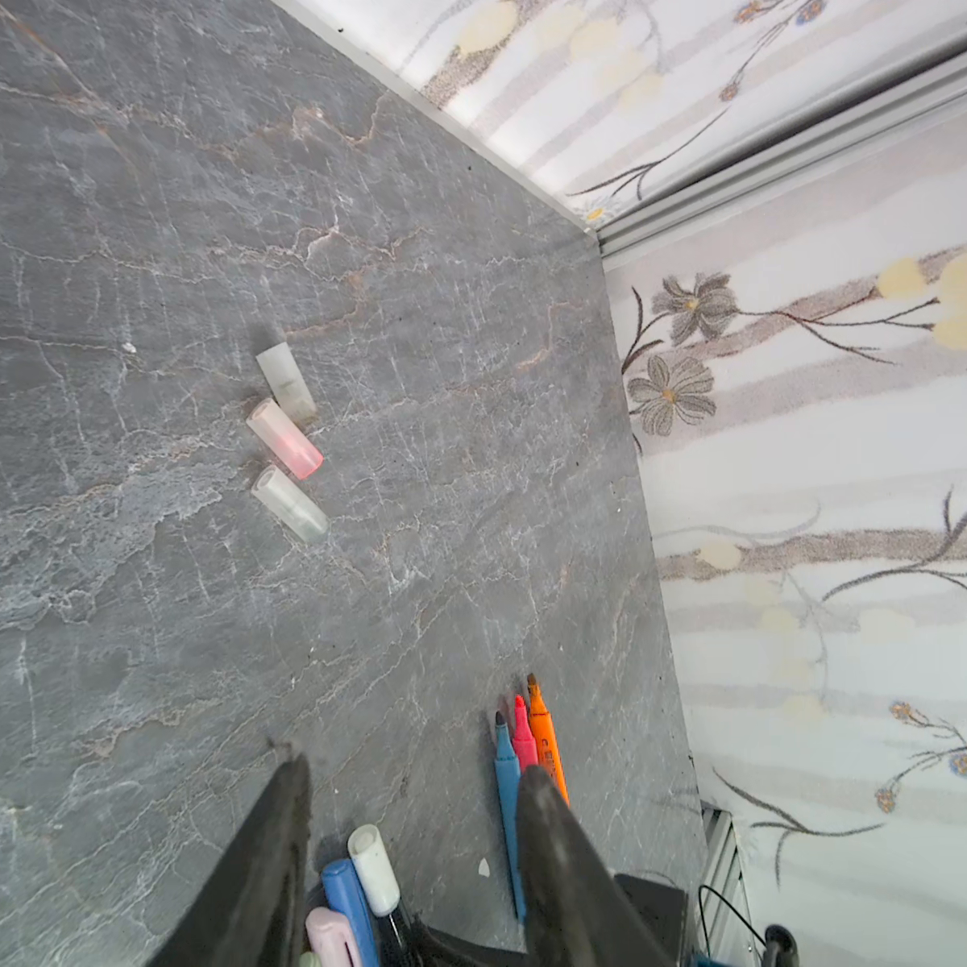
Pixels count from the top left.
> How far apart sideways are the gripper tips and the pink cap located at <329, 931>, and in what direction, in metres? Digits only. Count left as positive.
0.033
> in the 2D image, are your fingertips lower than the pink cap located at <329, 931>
no
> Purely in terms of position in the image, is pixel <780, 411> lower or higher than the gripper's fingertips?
higher
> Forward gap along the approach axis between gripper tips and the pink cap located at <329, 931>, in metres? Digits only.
0.056
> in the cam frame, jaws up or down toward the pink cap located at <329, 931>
down
